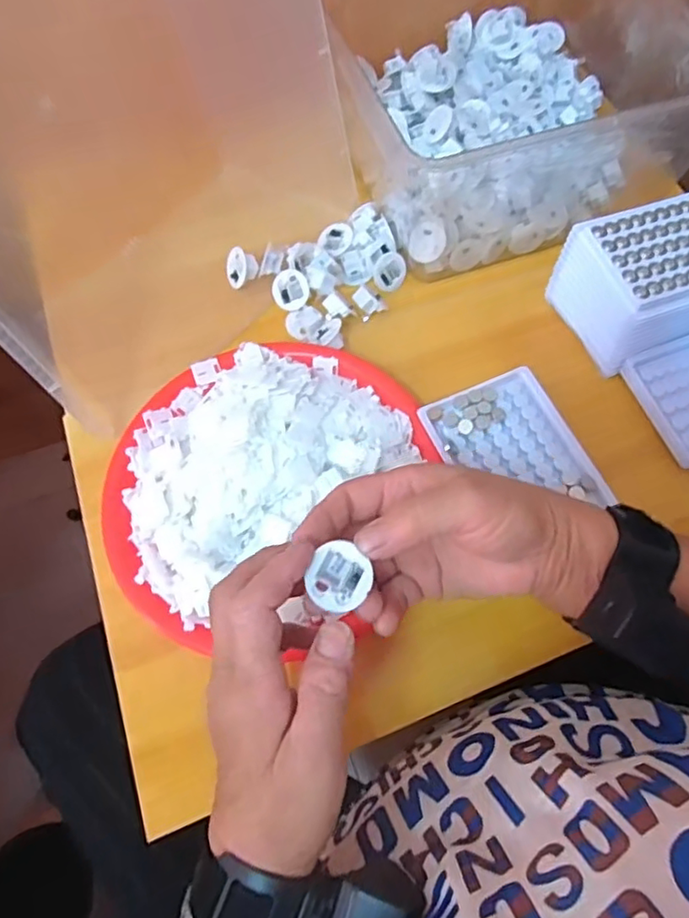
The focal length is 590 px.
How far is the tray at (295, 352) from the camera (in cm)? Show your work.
Edges: (122, 594), (386, 373)
True span ≈ 24.0 cm
Span in pixels = √((386 − 122)² + (594 − 373)²) = 344 px
Depth = focal length × true span / span in pixels = 590 × 24.0 / 344 = 41.2 cm
